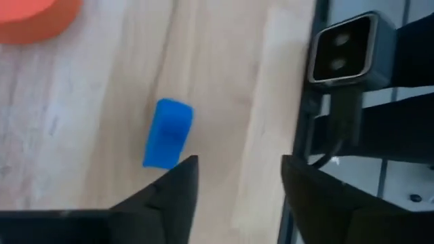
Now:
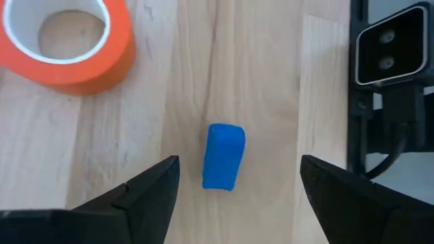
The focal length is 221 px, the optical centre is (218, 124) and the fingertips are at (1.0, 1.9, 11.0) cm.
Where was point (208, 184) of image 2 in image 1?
[149, 162]
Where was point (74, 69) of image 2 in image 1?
out of view
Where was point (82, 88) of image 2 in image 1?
[3, 33]
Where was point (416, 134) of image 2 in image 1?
[352, 135]
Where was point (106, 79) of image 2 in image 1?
[37, 28]
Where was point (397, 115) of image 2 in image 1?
[339, 115]
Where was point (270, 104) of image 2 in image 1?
[225, 87]
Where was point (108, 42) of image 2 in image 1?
out of view
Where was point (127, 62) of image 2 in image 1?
[67, 14]
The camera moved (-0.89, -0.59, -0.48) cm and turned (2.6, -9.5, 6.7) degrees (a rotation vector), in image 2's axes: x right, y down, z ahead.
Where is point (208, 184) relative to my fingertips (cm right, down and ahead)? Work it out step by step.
Match in image 1: (149, 162)
Lens distortion: small
Corrected for the turn = (149, 162) rotated by (-2.6, 9.5, -6.7) degrees = (192, 176)
Parallax in x = 192 - 208 = -16 px
Pixels from centre = 192 - 218 = -26 px
Depth = (focal length · move right - pixels from centre · move ahead) / parallax = (221 · (-0.89) - (-26) · (-0.48)) / (-16) = (-196.69 - 12.48) / (-16) = -209.17 / (-16) = 13.1 cm
Right of the camera = (x - centre x) · depth / focal length = (208 - 218) · 13.1 / 221 = -0.6 cm
Down from the camera = (y - centre y) · depth / focal length = (184 - 124) · 13.1 / 221 = 3.6 cm
Offset = (right, down, depth) - fingertips = (-0.6, 3.6, 13.1) - (1.0, 1.9, 11.0) = (-1.6, 1.7, 2.1) cm
Between the fingers? no
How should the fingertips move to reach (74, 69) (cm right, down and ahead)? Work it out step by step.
Match in image 1: out of view, so can't triangulate
Depth by eye ≈ 10.3 cm
Right of the camera = (x - centre x) · depth / focal length = (74 - 218) · 10.3 / 221 = -6.7 cm
Down from the camera = (y - centre y) · depth / focal length = (69 - 124) · 10.3 / 221 = -2.6 cm
Offset = (right, down, depth) - fingertips = (-6.7, -2.6, 10.3) - (1.0, 1.9, 11.0) = (-7.7, -4.5, -0.7) cm
Between the fingers? no
